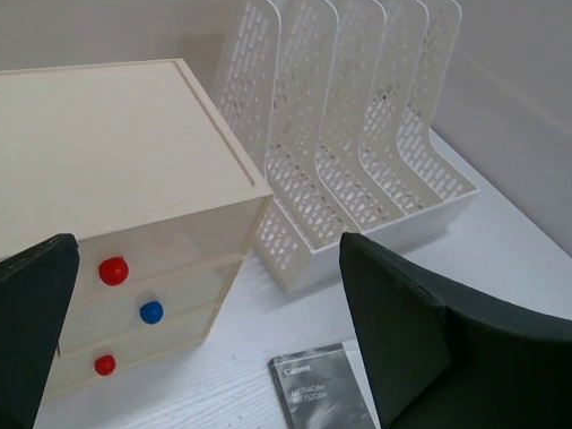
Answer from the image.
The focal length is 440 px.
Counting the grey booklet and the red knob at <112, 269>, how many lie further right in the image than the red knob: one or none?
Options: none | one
one

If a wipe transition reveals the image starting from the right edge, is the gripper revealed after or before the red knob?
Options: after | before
before

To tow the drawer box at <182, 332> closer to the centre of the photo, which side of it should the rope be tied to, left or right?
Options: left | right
right

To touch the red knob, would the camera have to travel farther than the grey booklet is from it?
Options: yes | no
no

